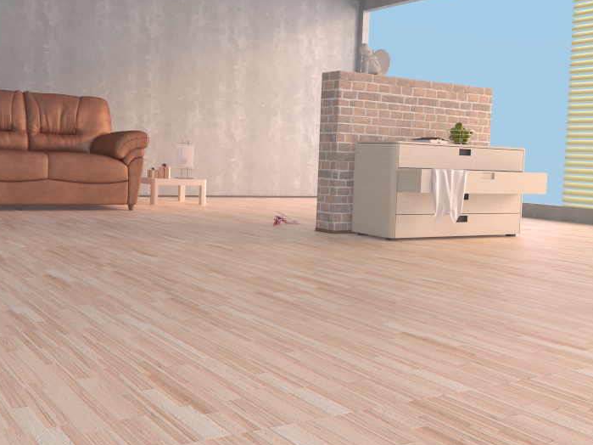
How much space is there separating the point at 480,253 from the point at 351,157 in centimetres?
118

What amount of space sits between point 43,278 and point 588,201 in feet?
17.1

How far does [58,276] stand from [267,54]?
6.20 m

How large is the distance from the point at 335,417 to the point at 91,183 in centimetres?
487

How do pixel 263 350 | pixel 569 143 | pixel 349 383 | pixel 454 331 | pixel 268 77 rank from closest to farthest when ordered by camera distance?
pixel 349 383, pixel 263 350, pixel 454 331, pixel 569 143, pixel 268 77

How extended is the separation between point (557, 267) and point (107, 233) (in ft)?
8.16

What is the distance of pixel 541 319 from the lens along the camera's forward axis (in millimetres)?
2424

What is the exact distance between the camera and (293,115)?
8949 mm

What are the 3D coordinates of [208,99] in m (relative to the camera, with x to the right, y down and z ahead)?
(-0.98, -1.36, 8.33)

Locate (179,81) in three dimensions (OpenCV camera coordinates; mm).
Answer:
(-1271, -1534, 8126)

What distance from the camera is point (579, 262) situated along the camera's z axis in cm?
391

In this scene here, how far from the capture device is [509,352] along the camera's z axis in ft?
6.51

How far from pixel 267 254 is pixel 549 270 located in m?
1.36

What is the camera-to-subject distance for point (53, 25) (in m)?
7.35

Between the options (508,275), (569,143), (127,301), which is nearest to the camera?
(127,301)

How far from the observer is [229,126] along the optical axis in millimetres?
8507

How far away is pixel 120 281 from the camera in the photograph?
2826mm

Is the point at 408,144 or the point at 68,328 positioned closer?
the point at 68,328

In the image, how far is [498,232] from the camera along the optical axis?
5.09 meters

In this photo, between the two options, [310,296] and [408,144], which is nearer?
[310,296]

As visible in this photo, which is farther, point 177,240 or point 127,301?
point 177,240

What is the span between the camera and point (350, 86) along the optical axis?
4876 millimetres

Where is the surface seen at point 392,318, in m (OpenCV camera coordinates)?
(0.30, 0.30, 2.36)
